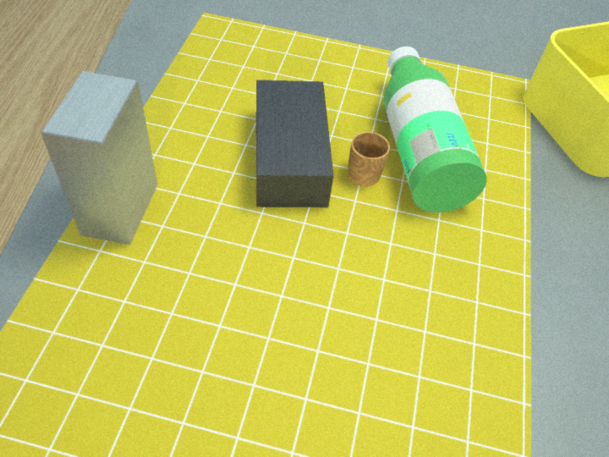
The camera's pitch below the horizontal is 52 degrees.
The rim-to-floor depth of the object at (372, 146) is 1.1 inches.
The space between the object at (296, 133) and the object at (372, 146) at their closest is 0.7 inches.
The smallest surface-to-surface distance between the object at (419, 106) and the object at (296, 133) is 2.2 inches.
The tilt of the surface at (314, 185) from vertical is 0 degrees.
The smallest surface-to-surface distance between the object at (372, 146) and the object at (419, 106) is 0.4 inches.
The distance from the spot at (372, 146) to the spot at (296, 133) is 2.7 inches.
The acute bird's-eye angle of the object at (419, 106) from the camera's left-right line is 83 degrees.
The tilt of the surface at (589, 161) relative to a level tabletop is 90 degrees.
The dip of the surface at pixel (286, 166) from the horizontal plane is 0 degrees.
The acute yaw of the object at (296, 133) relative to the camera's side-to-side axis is 87 degrees.
